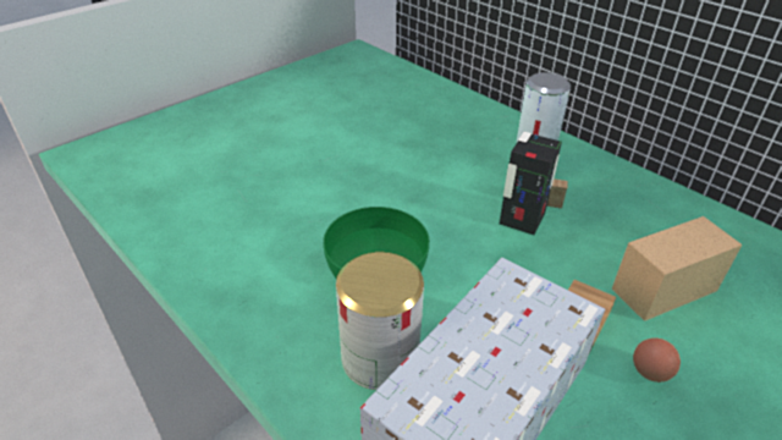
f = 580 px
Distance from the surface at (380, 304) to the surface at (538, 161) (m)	0.274
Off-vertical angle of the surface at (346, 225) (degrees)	9
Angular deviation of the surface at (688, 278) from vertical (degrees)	0
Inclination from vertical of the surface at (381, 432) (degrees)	1
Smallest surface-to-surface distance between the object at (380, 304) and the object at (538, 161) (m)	0.209
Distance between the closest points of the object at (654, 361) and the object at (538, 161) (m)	0.187
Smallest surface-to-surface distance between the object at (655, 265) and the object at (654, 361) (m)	0.044
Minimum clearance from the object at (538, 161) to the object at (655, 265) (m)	0.110
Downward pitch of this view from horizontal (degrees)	40
